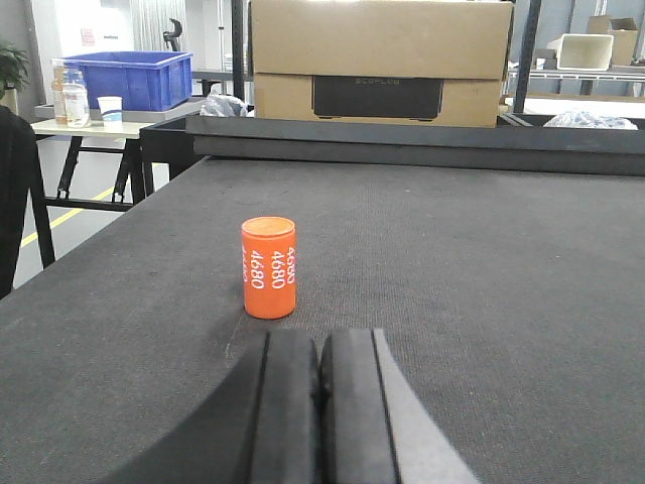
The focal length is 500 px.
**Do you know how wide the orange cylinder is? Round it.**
0.04 meters

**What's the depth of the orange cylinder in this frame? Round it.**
0.42 meters

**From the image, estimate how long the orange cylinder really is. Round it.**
0.09 meters

